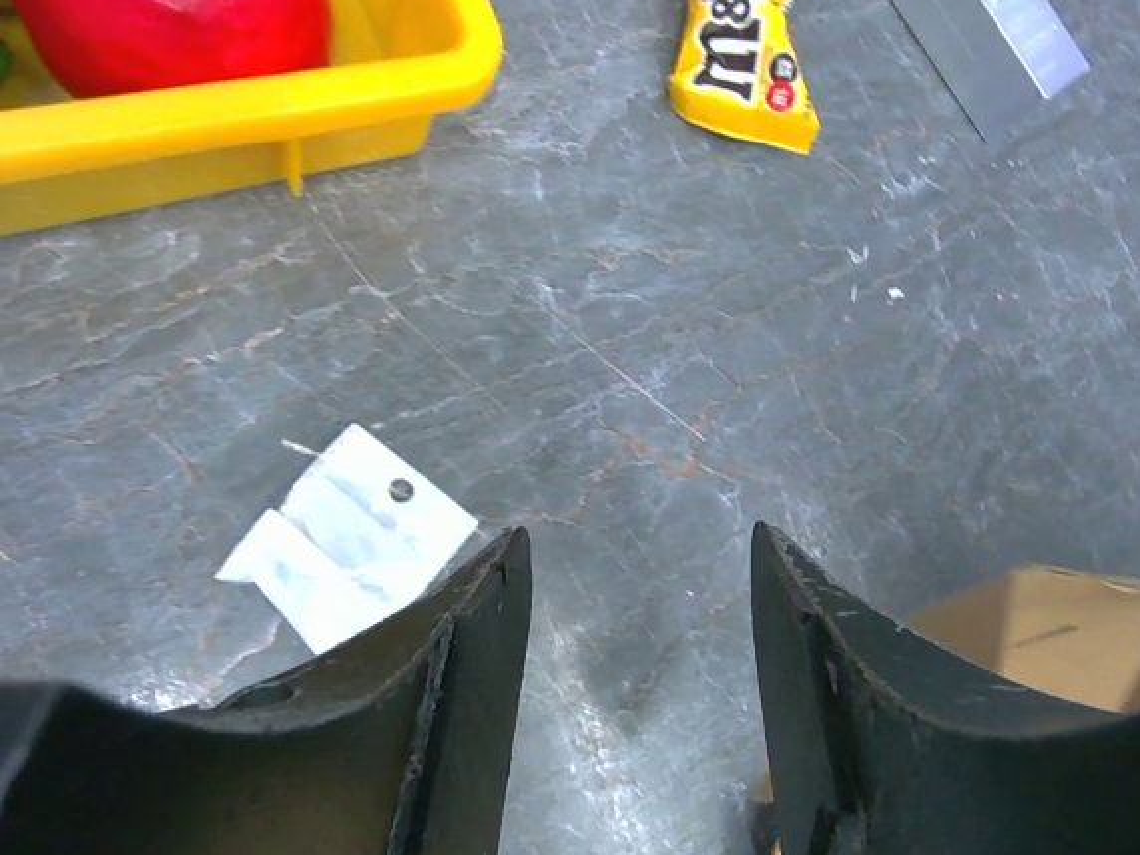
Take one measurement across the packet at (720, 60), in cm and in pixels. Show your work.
Actual size ~ 4.7 cm
Edge pixels: (676, 60), (796, 60)
Size in pixels = 796 - 676 = 120 px
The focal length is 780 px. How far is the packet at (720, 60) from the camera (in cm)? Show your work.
Distance = focal length * actual size / size in pixels = 780 * 4.7 / 120 = 30.6 cm
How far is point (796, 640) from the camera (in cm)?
9.5
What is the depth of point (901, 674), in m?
0.080
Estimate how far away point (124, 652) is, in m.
0.212
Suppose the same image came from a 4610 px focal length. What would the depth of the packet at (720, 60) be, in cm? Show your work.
Distance = focal length * actual size / size in pixels = 4610 * 4.7 / 120 = 180.6 cm
